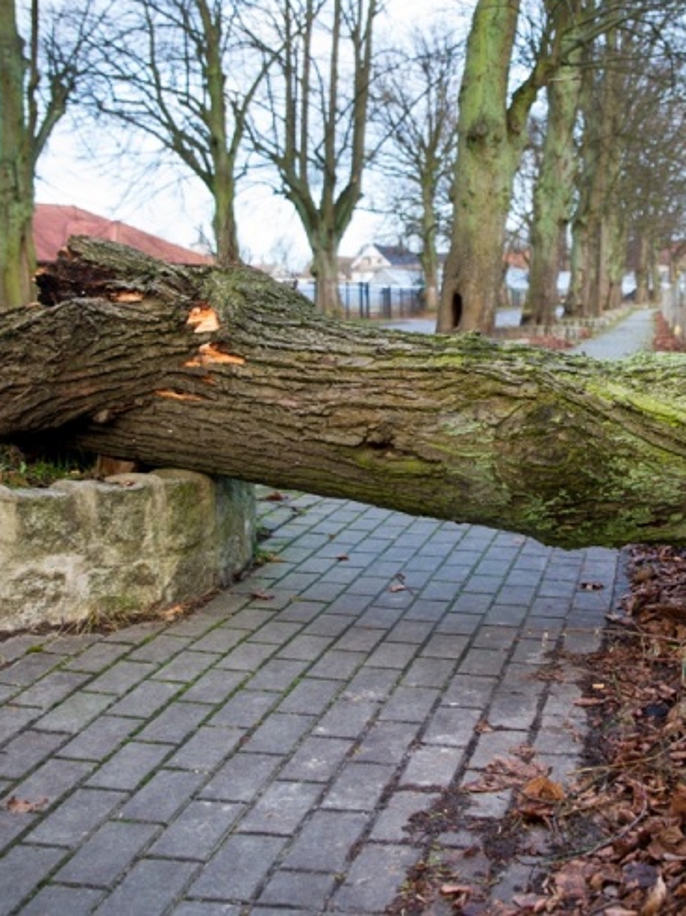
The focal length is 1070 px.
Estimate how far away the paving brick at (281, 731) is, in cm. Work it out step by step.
Endpoints: (240, 748), (314, 717)
True span ≈ 27.1 cm
Span in the image = √((314 − 240)² + (748 − 717)²) = 80 px
Distance from the camera = focal length × true span / span in the image = 1070 × 27.1 / 80 = 362.5 cm
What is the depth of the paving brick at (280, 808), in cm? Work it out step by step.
Endpoints: (240, 830), (322, 787)
True span ≈ 26.9 cm
Span in the image = √((322 − 240)² + (830 − 787)²) = 93 px
Distance from the camera = focal length × true span / span in the image = 1070 × 26.9 / 93 = 309.5 cm
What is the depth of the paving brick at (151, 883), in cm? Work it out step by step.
Endpoints: (102, 911), (200, 866)
True span ≈ 27.2 cm
Span in the image = √((200 − 102)² + (911 − 866)²) = 108 px
Distance from the camera = focal length × true span / span in the image = 1070 × 27.2 / 108 = 269.5 cm
